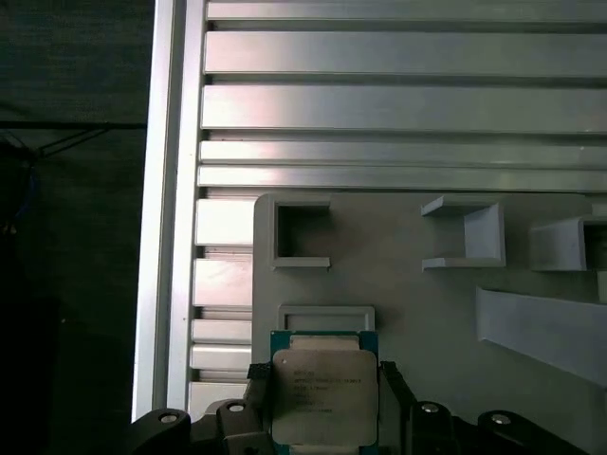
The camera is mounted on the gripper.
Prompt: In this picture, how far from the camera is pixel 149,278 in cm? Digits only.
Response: 24.9

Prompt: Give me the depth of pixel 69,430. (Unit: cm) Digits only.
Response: 104.1

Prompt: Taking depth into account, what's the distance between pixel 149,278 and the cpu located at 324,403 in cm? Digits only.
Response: 15.3

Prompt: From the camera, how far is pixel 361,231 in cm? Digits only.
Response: 24.1

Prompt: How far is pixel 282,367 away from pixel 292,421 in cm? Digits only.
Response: 2.2

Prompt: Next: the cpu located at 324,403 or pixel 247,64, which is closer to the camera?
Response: cpu located at 324,403

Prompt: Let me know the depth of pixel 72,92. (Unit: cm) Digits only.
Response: 115.4

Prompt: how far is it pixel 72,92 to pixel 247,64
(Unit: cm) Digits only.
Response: 116.2

